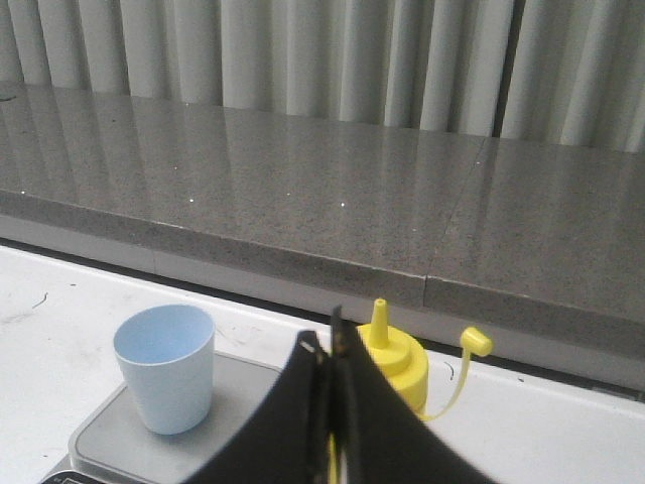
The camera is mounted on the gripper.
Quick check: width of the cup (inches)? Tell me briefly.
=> The breadth of the cup is about 2.7 in.
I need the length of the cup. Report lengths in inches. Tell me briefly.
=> Based on the photo, the length of the cup is estimated at 4.0 in.
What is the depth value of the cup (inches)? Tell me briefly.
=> The depth of the cup is 14.0 in.
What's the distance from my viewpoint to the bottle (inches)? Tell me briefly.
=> Relative to the camera, the bottle sits at a depth of 11.1 in.
